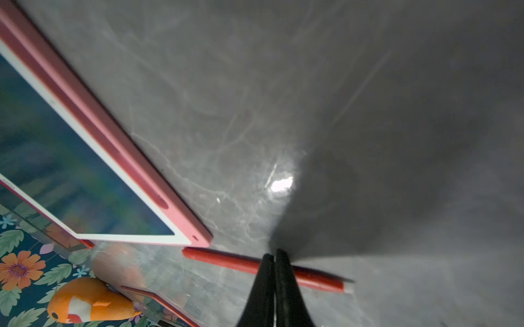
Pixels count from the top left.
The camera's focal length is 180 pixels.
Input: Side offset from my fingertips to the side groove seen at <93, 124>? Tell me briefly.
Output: Just about 7.8 cm to the left.
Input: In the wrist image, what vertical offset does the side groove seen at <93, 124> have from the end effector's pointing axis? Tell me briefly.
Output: Approximately 6.5 cm up.
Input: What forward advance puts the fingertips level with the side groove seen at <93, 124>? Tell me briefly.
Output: 1.7 cm more.
